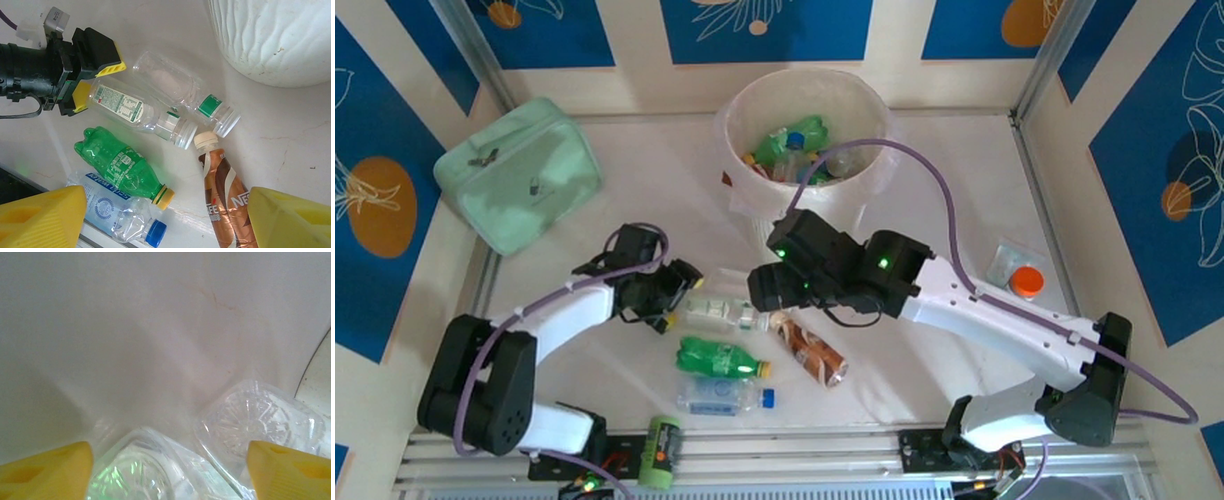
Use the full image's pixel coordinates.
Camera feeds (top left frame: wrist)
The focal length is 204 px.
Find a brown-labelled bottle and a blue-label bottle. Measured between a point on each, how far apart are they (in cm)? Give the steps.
Brown-labelled bottle: at (225, 201), depth ≈ 24.2 cm
Blue-label bottle: at (106, 204), depth ≈ 27.9 cm
Offset across the image ≈ 15.4 cm
Depth offset = 27.9 − 24.2 = 3.7 cm
Distance = √(offset across the image² + depth offset²) = √(15.4² + 3.7²) = 15.8 cm
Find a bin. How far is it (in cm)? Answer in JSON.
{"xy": [269, 36], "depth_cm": 15.9}
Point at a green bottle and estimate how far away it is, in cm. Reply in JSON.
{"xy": [121, 165], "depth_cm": 27.4}
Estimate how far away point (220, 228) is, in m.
0.241
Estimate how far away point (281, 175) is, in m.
0.273
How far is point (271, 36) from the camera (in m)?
0.159
